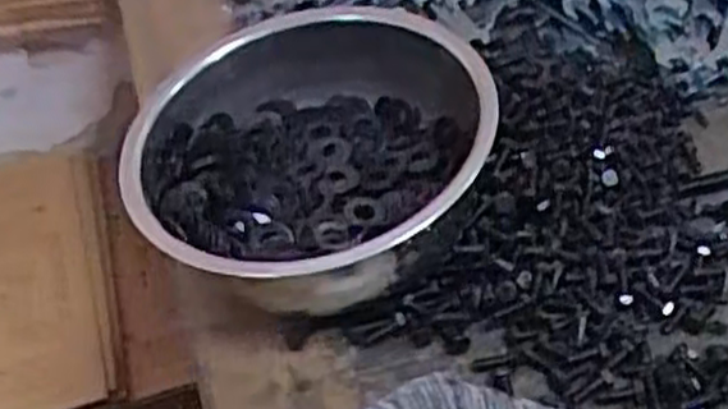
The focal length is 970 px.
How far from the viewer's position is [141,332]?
2.541 ft

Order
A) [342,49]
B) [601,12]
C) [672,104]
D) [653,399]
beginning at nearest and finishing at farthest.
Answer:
[653,399], [342,49], [672,104], [601,12]

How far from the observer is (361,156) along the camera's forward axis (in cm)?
51.7

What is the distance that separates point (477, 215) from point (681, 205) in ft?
0.406

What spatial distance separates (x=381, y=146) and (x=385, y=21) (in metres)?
0.067

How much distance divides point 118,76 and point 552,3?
45.3cm

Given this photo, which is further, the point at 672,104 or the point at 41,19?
the point at 41,19

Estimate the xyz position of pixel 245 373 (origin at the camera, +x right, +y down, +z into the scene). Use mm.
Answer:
(-52, 75, 446)

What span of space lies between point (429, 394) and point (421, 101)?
0.681 ft

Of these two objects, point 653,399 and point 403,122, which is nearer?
point 653,399

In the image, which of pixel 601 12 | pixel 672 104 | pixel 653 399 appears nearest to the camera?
pixel 653 399

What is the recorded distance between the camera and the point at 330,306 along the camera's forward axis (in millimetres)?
445

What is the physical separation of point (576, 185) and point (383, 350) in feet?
0.444

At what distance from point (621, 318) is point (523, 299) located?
4.6cm

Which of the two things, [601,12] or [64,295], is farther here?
[64,295]

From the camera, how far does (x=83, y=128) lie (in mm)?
964

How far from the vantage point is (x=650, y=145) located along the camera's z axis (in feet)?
1.798

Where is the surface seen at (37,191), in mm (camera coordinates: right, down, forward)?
(-294, -13, 915)

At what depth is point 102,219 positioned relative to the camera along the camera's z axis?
0.893 m

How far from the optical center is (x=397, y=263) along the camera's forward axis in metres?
0.444

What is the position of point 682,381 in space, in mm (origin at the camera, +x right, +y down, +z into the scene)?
(138, 77, 415)

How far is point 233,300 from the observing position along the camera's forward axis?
0.470 meters

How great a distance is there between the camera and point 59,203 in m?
0.905
